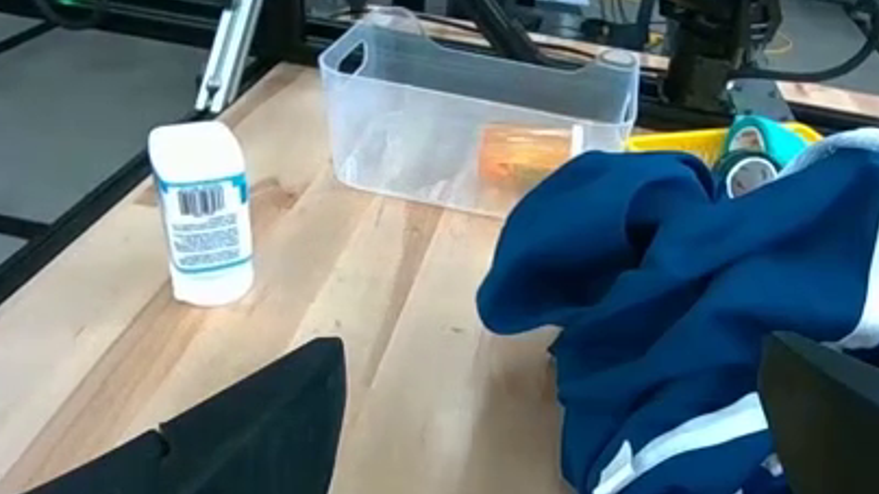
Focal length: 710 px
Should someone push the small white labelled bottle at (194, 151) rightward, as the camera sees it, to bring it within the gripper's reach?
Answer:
Yes
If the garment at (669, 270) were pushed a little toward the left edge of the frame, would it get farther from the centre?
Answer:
No
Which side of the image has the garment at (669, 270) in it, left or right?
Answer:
Right
